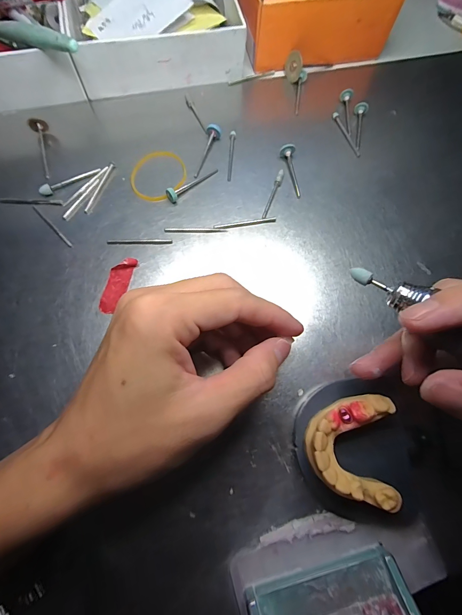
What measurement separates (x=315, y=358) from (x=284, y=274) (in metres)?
0.06

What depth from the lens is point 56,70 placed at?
23.5cm

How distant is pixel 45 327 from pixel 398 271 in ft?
0.76

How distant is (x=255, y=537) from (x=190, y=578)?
0.04 meters

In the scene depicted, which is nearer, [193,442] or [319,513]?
[193,442]

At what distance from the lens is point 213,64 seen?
0.847 feet

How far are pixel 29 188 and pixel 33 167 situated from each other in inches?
0.77

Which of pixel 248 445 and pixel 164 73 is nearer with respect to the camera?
pixel 248 445

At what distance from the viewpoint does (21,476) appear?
0.389 ft

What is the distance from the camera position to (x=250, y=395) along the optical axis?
0.14 meters

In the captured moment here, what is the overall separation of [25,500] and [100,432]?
3.4 centimetres

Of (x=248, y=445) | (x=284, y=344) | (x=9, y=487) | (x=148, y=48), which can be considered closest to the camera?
(x=9, y=487)

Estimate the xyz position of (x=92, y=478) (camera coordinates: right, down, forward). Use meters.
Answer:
(-0.051, 0.063, 0.118)

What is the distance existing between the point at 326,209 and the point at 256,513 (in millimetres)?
199

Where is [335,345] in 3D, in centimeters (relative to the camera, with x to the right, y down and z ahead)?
(6.5, 2.3, 19.8)

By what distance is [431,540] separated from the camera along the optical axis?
0.550 feet

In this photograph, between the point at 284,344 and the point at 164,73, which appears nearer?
the point at 284,344

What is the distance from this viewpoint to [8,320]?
20.1 cm

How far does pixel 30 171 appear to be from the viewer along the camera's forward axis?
23.3cm

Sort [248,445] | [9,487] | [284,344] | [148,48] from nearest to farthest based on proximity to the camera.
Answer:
[9,487] → [284,344] → [248,445] → [148,48]

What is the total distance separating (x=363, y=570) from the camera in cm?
15.5

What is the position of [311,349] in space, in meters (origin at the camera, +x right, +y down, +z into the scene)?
(0.050, 0.026, 0.198)

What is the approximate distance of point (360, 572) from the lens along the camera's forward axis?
15.5cm
